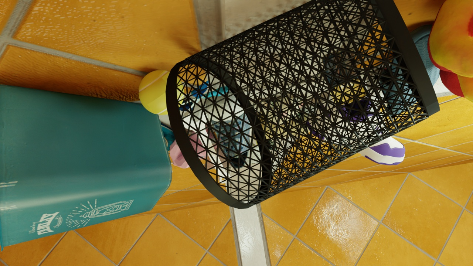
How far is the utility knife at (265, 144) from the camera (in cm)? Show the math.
Edges: (258, 145), (276, 143)
Actual size across the line of sight ≈ 4.4 cm
Size in pixels = √((276 - 258)² + (145 - 143)²) = 18 px
Focal length ≈ 340 px
Distance from the camera = focal length · actual size / size in pixels = 340 · 4.4 / 18 = 83.1 cm
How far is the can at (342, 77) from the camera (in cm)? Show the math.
Edges: (339, 50), (349, 104)
Actual size across the line of sight ≈ 9.0 cm
Size in pixels = √((349 - 339)² + (104 - 50)²) = 55 px
Distance from the camera = focal length · actual size / size in pixels = 340 · 9.0 / 55 = 55.6 cm
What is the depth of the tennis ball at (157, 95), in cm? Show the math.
Edges: (138, 95), (184, 95)
Actual size across the line of sight ≈ 6.6 cm
Size in pixels = 184 - 138 = 46 px
Distance from the camera = focal length · actual size / size in pixels = 340 · 6.6 / 46 = 48.8 cm
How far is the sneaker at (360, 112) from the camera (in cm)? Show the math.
Edges: (345, 103), (392, 165)
Actual size across the line of sight ≈ 16.6 cm
Size in pixels = √((392 - 345)² + (165 - 103)²) = 78 px
Distance from the camera = focal length · actual size / size in pixels = 340 · 16.6 / 78 = 72.4 cm
